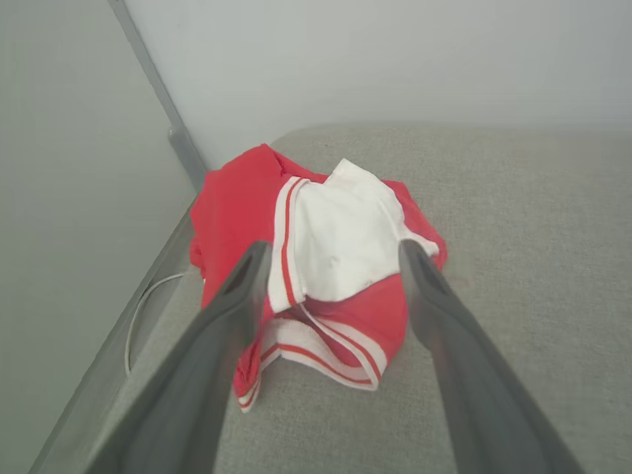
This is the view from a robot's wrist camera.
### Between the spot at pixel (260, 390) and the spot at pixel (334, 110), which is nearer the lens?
the spot at pixel (260, 390)

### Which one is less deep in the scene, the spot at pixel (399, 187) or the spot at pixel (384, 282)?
the spot at pixel (384, 282)

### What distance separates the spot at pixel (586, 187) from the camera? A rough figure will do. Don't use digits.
twenty-seven centimetres

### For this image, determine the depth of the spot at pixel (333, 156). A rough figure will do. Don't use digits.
thirty-seven centimetres

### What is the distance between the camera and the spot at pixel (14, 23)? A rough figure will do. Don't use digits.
forty-two centimetres

